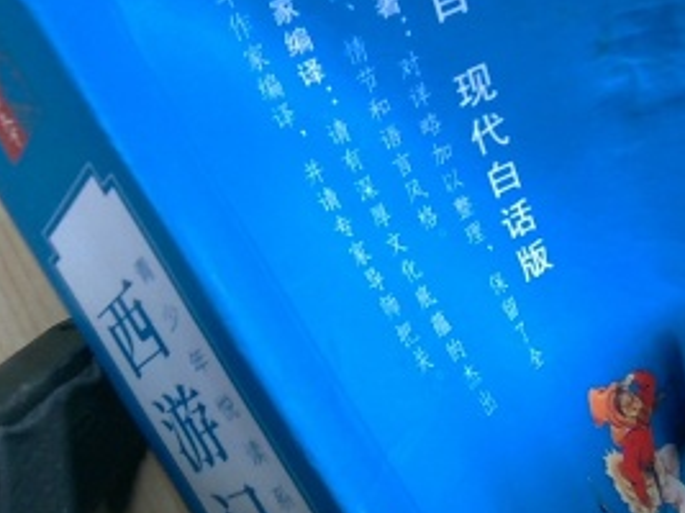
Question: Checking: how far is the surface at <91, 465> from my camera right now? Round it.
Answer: 3 inches.

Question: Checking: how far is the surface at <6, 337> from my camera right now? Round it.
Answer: 4 inches.

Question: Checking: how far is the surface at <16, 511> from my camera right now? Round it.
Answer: 2 inches.

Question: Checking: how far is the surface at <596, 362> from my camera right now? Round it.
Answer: 3 inches.

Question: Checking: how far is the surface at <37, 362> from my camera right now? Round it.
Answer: 3 inches.

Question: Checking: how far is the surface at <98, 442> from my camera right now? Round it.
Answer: 3 inches.

